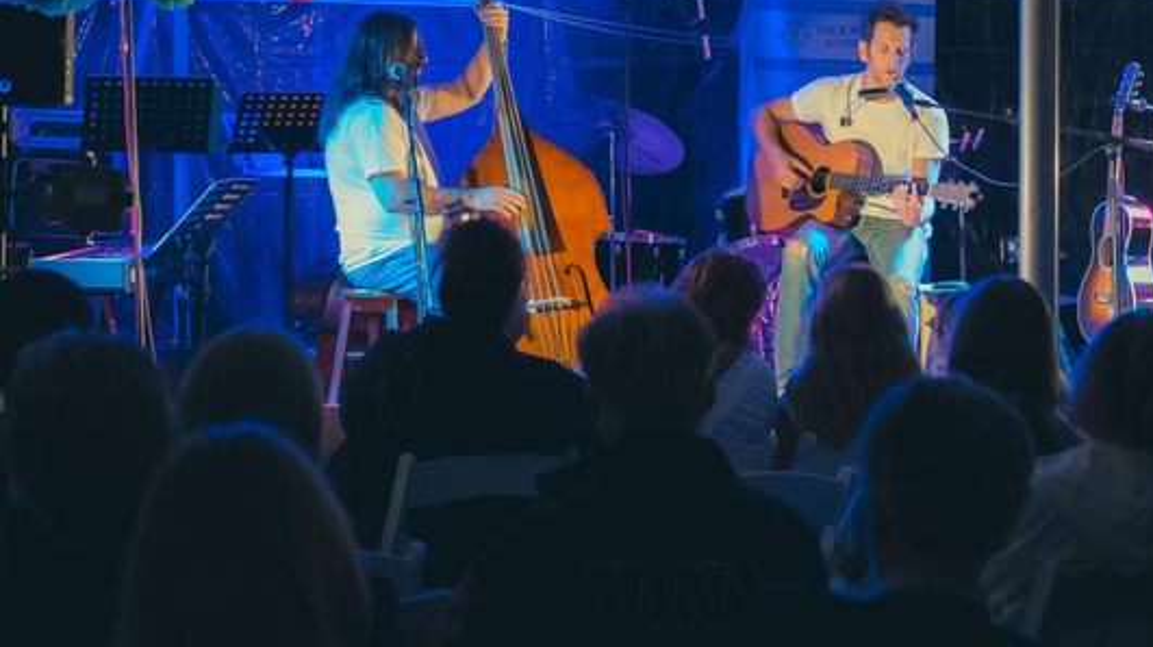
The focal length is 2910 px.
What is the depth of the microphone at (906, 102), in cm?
1461.9
